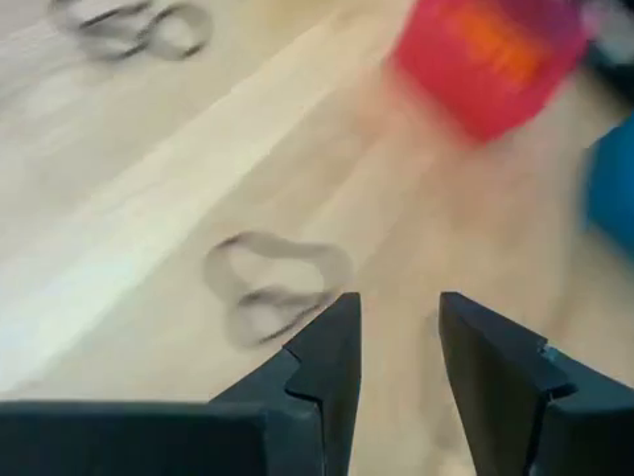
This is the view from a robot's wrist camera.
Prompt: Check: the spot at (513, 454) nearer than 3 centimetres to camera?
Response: Nope.

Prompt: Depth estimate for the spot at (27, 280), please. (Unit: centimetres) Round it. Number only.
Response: 21

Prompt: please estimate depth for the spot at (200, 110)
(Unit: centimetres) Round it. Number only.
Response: 27

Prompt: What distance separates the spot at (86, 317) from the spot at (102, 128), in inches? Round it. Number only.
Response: 4

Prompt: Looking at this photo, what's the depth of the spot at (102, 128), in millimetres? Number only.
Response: 248

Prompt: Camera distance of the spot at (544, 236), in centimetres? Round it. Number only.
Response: 35

